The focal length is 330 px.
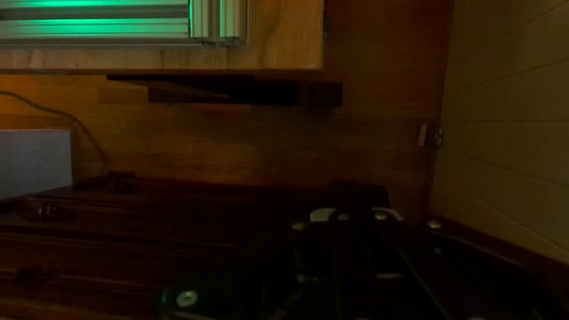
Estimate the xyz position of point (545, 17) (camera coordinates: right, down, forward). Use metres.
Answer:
(0.404, -0.226, 0.510)

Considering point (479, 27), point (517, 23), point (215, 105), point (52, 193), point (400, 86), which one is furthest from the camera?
point (215, 105)

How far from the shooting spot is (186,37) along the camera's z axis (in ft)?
0.833

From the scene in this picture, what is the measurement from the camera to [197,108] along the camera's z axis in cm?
119.0

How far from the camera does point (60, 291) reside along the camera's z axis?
13.89 inches

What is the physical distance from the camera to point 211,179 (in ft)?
3.977

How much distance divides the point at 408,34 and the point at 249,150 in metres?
0.650

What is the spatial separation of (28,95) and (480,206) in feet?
5.356

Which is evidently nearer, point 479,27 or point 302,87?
point 479,27

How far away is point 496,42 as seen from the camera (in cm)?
67.8

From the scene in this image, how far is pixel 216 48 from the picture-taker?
286 millimetres

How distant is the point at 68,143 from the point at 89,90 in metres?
0.253

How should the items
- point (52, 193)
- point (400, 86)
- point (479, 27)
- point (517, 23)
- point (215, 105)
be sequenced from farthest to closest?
point (215, 105) > point (400, 86) > point (52, 193) > point (479, 27) > point (517, 23)

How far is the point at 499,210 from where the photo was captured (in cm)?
60.1

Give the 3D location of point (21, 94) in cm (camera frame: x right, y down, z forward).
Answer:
(-108.0, -27.7, 133.2)

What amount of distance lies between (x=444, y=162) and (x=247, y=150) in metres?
0.639

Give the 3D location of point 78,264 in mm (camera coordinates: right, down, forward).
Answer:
(-274, 135, 431)

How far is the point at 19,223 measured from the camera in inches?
23.38

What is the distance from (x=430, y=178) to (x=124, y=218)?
882 millimetres

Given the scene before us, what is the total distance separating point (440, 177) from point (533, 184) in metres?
0.471

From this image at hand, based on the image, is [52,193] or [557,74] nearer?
[557,74]

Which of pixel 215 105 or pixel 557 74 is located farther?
pixel 215 105

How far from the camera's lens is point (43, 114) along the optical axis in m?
1.326
